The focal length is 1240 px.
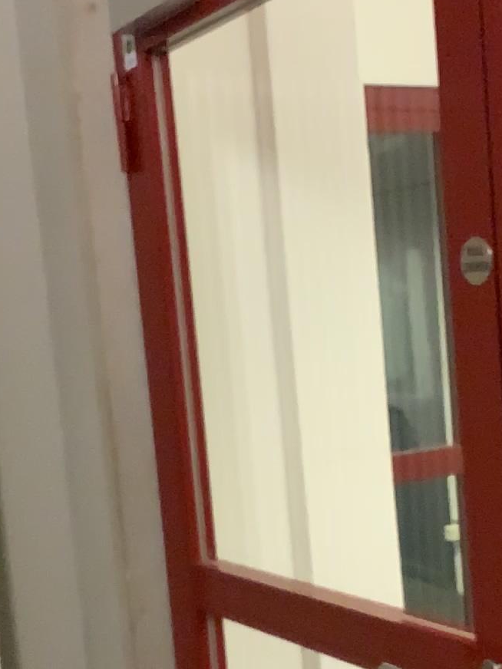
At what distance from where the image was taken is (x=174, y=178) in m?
2.46

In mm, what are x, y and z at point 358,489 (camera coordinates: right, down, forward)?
(248, 357, 2826)

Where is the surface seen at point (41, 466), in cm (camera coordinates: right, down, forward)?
(-46, 29, 273)

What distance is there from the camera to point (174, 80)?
267 centimetres

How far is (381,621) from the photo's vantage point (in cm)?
173

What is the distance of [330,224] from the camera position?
282 cm

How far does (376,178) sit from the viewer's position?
133 inches

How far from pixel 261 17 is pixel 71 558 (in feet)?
4.07

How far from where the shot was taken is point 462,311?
1514 millimetres

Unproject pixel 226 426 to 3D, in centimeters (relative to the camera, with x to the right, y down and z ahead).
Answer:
(-5, 20, 273)

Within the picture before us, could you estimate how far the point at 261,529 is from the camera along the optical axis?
2.76 meters

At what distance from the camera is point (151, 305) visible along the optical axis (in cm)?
233

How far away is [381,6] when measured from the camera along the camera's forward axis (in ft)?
12.1
